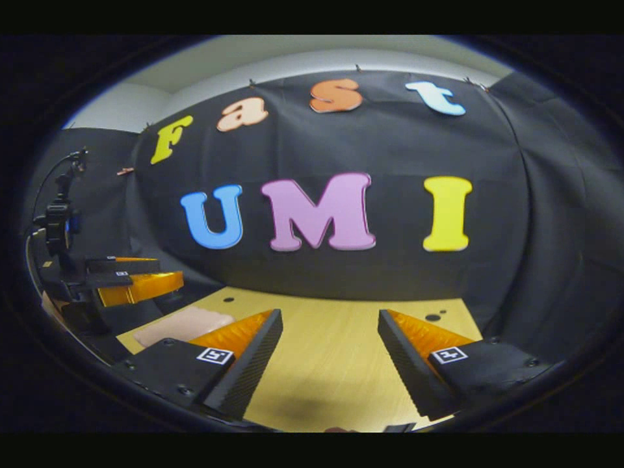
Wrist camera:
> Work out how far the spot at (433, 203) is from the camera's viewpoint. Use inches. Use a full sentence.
The camera depth at the spot at (433, 203) is 20.1 in.
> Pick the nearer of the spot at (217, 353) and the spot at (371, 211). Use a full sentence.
Between the spot at (217, 353) and the spot at (371, 211), the one more in the foreground is the spot at (217, 353).
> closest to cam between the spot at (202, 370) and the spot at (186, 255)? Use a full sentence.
Of the spot at (202, 370) and the spot at (186, 255), the one in front from the camera's view is the spot at (202, 370).
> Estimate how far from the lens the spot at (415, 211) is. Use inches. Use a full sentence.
The depth of the spot at (415, 211) is 21.1 in.
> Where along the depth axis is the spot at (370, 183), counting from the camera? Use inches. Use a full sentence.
From the viewpoint of this photo, the spot at (370, 183) is 21.9 in away.
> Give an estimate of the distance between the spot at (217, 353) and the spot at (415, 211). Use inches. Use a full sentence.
The spot at (415, 211) lies at a distance from the spot at (217, 353) of about 24.0 in.
